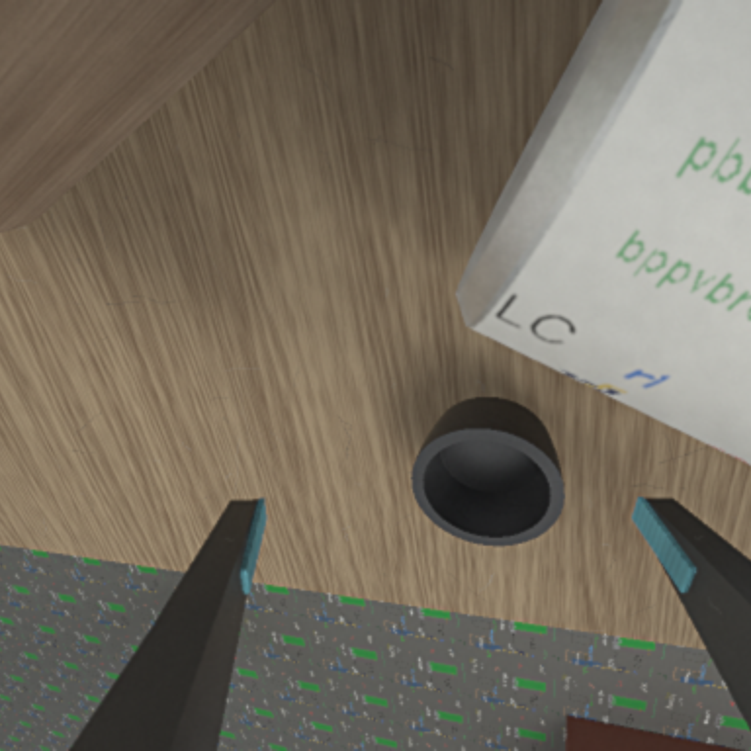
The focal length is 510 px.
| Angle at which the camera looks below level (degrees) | 57° |
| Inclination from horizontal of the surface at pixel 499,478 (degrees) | 0° |
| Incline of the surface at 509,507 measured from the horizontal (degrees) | 82° |
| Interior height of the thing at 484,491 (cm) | 1.8 cm |
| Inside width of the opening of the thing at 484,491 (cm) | 3.6 cm |
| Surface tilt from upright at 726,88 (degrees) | 73° |
